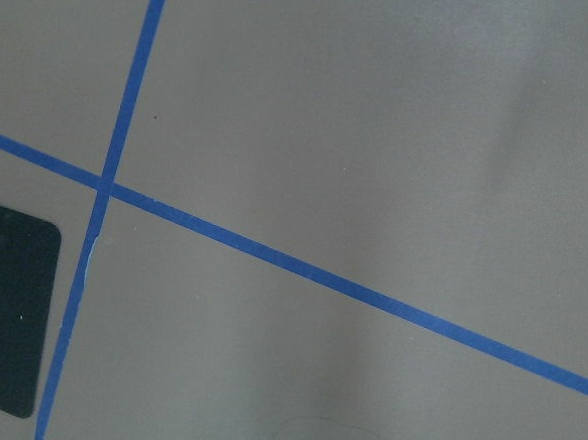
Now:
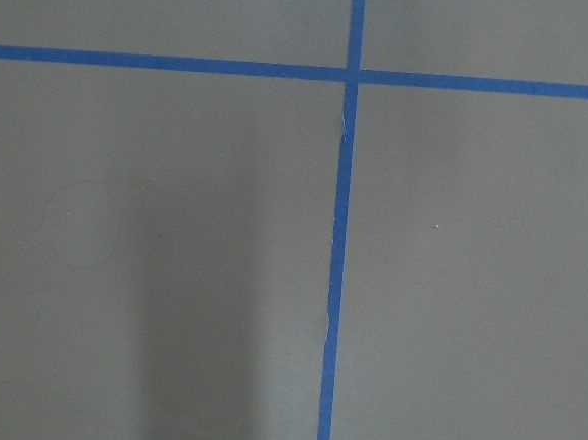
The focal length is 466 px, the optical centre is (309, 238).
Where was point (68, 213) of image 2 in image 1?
[287, 435]
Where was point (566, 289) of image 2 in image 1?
out of view
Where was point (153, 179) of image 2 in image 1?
[387, 434]
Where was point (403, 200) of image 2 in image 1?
out of view
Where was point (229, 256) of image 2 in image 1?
out of view
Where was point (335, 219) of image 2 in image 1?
out of view
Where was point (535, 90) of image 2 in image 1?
out of view
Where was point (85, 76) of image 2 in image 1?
[348, 309]
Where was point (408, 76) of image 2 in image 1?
out of view
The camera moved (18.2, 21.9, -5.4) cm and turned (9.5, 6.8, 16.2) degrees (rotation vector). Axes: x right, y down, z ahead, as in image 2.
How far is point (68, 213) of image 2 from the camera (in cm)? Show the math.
Match in image 1: (287, 435)
Lens distortion: small
Corrected for the turn = (287, 435) rotated by (-9.5, -6.8, -16.2) degrees = (300, 541)
Parallax in y = 541 − 213 = 328 px
Pixels from centre = 541 − 238 = 303 px
Depth = (focal length × move down − pixels from centre × move ahead) / parallax = (466 × 21.9 − 303 × (-5.4)) / 328 = (10205.4 − (-1636.2)) / 328 = 11841.6 / 328 = 36.1 cm
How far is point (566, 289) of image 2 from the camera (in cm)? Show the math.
Match in image 1: out of view, so can't triangulate
Depth by eye ≈ 36.1 cm
